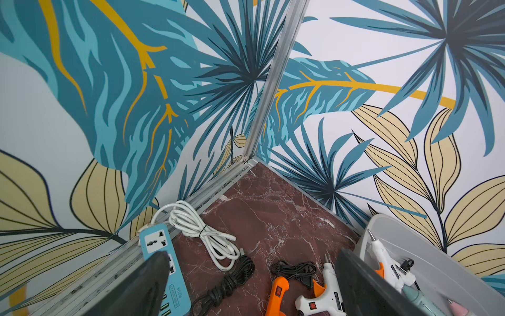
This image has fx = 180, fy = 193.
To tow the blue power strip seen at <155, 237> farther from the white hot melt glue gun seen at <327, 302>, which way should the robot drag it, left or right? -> left
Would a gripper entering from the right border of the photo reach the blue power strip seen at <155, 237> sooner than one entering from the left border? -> no
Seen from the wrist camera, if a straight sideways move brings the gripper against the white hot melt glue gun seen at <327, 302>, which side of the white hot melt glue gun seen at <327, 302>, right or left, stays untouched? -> right
